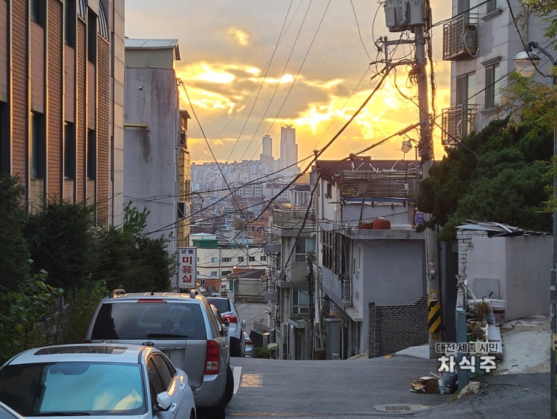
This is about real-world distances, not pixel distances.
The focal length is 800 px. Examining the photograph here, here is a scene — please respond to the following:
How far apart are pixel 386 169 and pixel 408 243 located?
14622mm

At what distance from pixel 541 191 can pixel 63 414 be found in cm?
1303

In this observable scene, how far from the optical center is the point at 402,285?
99.3ft

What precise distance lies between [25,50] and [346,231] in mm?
16998

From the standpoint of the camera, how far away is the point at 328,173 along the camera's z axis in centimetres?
3888

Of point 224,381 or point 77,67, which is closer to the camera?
point 224,381

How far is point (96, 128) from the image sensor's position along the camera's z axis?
974 inches

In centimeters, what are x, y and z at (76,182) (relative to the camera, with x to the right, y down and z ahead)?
(-557, -74, 2209)

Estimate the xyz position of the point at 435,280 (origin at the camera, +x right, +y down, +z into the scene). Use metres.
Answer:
(3.83, 1.73, 19.53)

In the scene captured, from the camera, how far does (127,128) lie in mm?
43688

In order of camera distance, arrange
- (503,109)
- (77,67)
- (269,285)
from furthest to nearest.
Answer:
(269,285) > (77,67) > (503,109)

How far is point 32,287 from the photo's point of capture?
416 inches

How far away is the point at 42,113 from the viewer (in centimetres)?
1856

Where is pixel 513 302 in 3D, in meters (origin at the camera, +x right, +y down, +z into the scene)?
(4.41, 1.73, 14.98)

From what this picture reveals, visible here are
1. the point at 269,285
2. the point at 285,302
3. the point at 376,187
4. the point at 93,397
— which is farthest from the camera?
the point at 269,285

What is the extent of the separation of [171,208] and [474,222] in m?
28.5

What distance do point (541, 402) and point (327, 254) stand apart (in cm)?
2765

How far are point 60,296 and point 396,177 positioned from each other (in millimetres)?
24632

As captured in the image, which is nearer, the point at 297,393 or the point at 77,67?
the point at 297,393

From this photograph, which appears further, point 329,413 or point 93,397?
point 329,413

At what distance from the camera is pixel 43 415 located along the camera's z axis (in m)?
6.50

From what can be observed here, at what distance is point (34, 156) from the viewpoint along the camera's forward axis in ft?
60.8

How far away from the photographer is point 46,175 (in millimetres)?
18703
